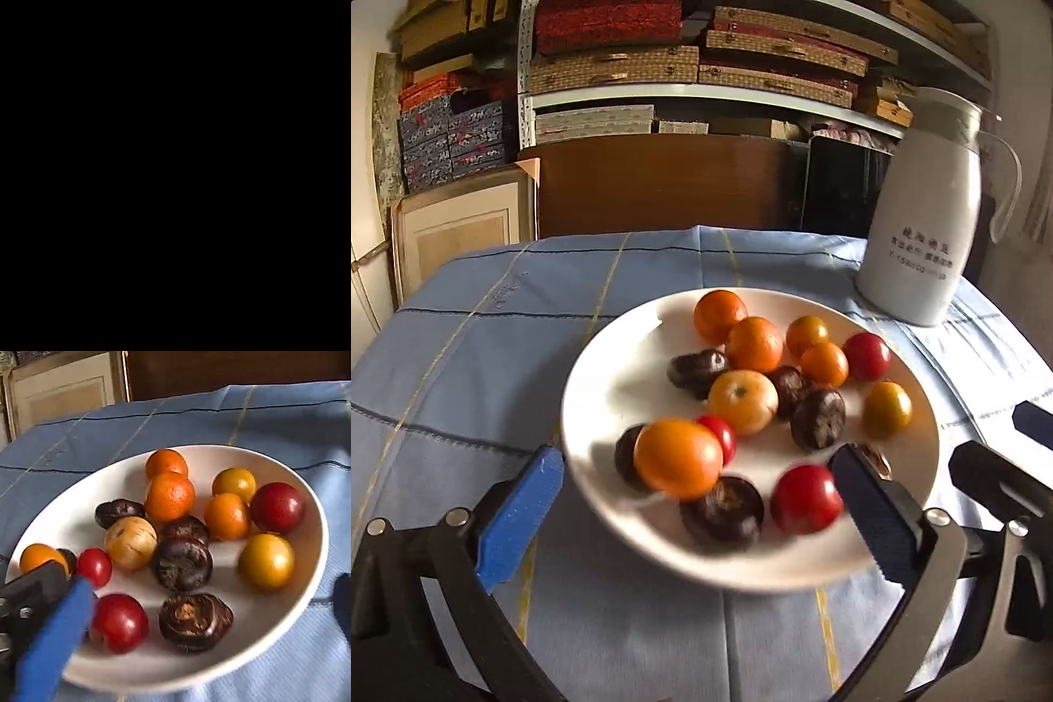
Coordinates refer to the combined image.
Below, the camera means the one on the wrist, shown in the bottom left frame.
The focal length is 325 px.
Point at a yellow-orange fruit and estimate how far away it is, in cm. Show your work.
Position in the image: (267, 561)
Edges: (253, 587), (282, 537)
Apparent size = √((282 − 253)² + (587 − 537)²) = 58 px
True size ≈ 3.8 cm
Distance = focal length × true size ÷ apparent size = 325 × 3.8 ÷ 58 = 21.3 cm
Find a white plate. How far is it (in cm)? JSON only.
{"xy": [69, 510], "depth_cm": 30.7}
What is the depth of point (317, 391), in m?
0.50
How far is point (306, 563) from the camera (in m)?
0.20
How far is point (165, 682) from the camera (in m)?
0.14
